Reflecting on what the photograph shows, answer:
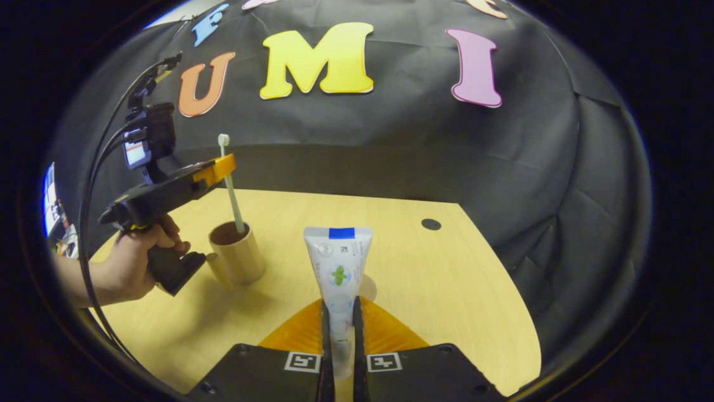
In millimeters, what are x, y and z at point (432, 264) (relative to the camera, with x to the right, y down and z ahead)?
(152, 140, 368)

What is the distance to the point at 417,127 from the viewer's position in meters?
0.51

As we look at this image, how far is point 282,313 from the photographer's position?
0.799 ft

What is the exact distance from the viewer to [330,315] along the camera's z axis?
113mm

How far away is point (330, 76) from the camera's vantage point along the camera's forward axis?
0.48 metres

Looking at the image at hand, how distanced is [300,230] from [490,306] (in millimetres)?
436

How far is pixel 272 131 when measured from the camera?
54.2 cm

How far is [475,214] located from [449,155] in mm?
249

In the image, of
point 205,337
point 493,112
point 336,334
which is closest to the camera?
point 336,334

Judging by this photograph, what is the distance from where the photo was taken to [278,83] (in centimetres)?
48.5

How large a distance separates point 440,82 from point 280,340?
25.00 inches

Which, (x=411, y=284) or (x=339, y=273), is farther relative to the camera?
(x=411, y=284)

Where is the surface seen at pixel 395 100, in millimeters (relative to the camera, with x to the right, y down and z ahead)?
(106, -308, 485)

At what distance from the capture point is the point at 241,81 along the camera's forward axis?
0.48 metres

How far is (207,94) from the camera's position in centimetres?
48.9

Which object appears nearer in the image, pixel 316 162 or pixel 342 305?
pixel 342 305
